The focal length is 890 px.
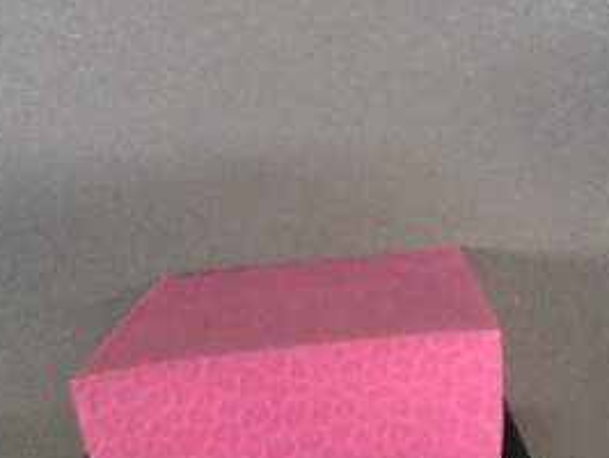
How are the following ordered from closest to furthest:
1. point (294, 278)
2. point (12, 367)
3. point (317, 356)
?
point (317, 356)
point (294, 278)
point (12, 367)

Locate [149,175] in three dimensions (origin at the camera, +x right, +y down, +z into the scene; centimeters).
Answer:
(-3.1, -1.1, 18.5)

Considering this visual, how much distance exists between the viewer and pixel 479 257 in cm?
18.2

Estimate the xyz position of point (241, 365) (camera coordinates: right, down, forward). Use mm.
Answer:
(-8, 18, 123)

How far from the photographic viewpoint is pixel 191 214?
18.6cm

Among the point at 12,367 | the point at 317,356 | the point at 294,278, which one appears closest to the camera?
the point at 317,356

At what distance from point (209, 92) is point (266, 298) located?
4.8cm

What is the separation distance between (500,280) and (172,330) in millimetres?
73

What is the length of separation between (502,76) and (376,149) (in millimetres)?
29

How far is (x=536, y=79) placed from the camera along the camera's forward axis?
0.565 ft

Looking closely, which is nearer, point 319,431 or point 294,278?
point 319,431

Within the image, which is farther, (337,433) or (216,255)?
(216,255)

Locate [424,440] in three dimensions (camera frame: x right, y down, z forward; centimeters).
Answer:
(1.7, 2.8, 12.4)

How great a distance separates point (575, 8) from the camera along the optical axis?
16.8 centimetres

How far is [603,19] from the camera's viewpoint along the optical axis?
0.168 meters

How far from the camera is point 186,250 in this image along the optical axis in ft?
0.617

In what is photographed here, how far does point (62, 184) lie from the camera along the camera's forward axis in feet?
0.616

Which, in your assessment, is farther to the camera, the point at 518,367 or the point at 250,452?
the point at 518,367

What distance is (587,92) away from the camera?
0.172 metres

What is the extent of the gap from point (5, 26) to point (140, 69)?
0.029 m

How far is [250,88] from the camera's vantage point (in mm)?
179

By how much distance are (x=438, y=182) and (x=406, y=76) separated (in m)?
0.022

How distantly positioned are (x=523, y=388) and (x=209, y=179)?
7.8 centimetres
